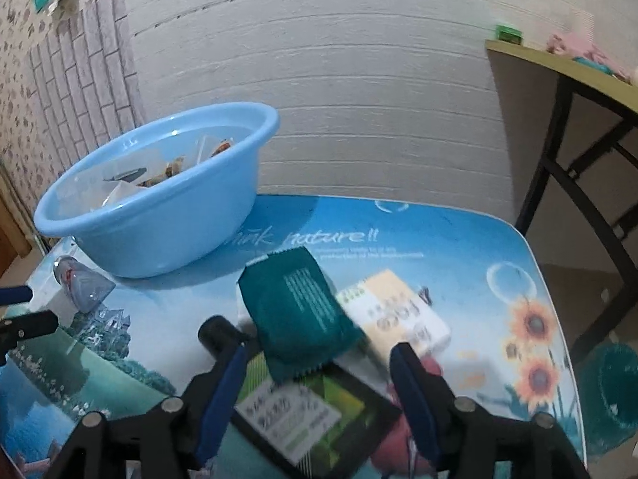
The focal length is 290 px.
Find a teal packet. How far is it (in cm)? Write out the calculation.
Location: (304, 328)
Opposite edges: (256, 330), (331, 291)
Size in pixels = √((331 - 256)² + (330 - 291)²) = 85 px
Physical size ≈ 4.7 cm
Depth = focal length × physical size / size in pixels = 290 × 4.7 / 85 = 16.0 cm
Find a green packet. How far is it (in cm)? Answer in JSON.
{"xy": [317, 425], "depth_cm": 12.1}
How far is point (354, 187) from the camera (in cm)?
77.1
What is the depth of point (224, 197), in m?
0.207
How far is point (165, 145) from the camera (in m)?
0.315
